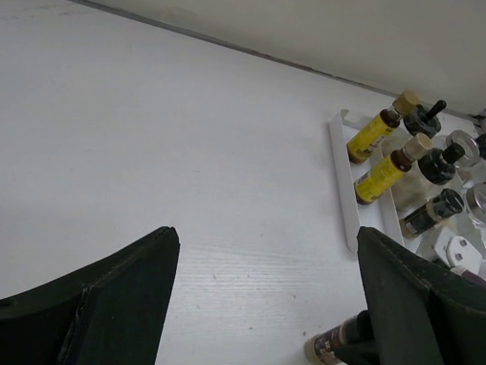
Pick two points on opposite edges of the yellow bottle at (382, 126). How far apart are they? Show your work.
True span ≈ 3.8 cm
Opposite edges: (373, 117), (390, 134)
Apparent span = √((390 - 373)² + (134 - 117)²) = 24 px
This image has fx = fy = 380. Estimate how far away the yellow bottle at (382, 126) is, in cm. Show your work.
Distance from the camera = focal length × true span / apparent span = 380 × 3.8 / 24 = 60.2 cm
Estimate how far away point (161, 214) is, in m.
0.457
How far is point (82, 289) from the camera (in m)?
0.083
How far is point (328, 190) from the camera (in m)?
0.600
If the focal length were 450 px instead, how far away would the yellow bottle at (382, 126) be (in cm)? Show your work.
Distance from the camera = focal length × true span / apparent span = 450 × 3.8 / 24 = 71.2 cm
